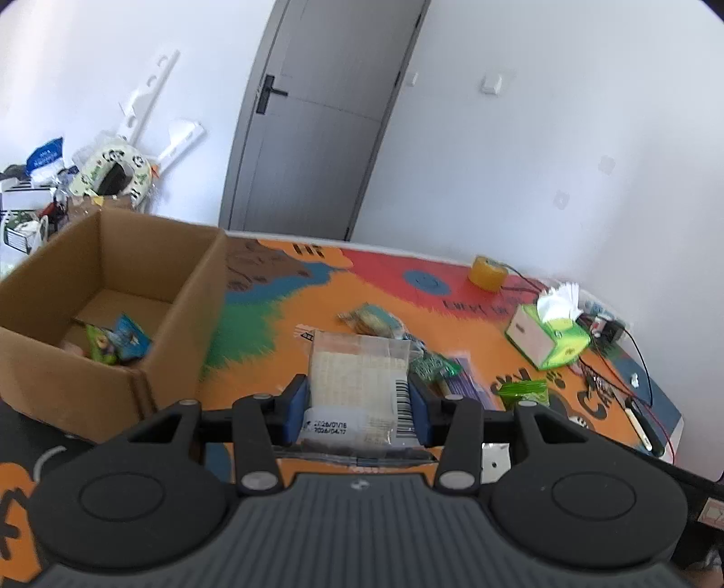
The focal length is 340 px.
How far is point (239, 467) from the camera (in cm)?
6.3
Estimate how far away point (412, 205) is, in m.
1.562
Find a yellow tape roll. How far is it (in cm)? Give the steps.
Pixel: (487, 274)
Opposite edges: (470, 267), (504, 283)
Size in pixels = sqrt((504 - 470)^2 + (283 - 267)^2) = 38 px
Real size: about 7.7 cm
Depth = focal length * real size / size in pixels = 340 * 7.7 / 38 = 68.9 cm
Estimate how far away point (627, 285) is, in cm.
66.6
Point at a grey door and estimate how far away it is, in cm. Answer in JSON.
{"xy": [317, 127], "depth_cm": 167.6}
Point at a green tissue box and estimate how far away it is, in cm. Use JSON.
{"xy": [550, 337], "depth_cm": 41.6}
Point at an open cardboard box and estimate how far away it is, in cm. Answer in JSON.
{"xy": [190, 326], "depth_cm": 19.9}
